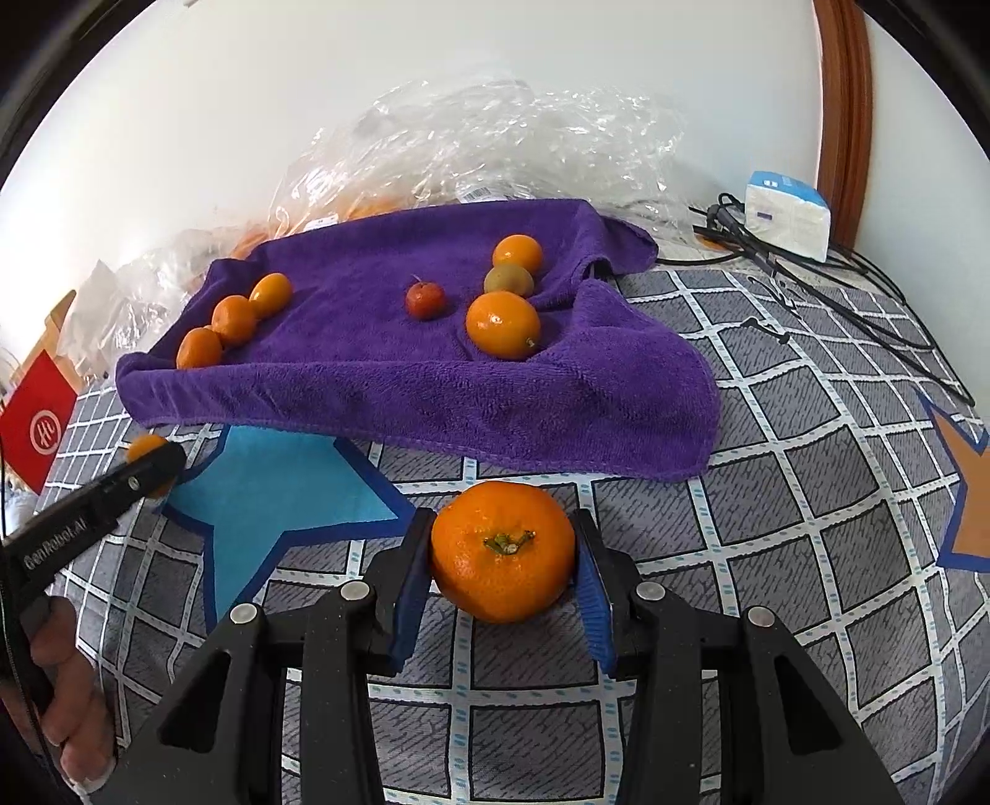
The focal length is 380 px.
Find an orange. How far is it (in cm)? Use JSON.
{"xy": [503, 540], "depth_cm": 9.3}
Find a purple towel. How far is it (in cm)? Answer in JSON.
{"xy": [617, 395], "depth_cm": 12.3}
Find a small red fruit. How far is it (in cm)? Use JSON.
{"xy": [424, 300], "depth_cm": 20.6}
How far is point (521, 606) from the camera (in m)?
0.091
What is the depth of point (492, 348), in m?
0.174
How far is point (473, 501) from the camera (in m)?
0.103
